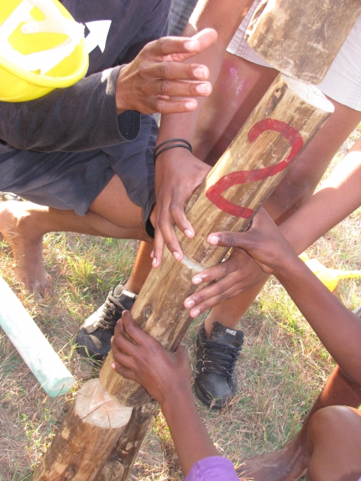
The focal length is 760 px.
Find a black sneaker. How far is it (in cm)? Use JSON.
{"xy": [217, 364], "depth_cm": 164.8}
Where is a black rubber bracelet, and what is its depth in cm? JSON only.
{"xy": [168, 148], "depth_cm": 130.8}
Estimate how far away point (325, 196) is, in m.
1.413
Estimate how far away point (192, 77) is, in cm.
107.2
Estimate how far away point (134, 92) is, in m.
1.156
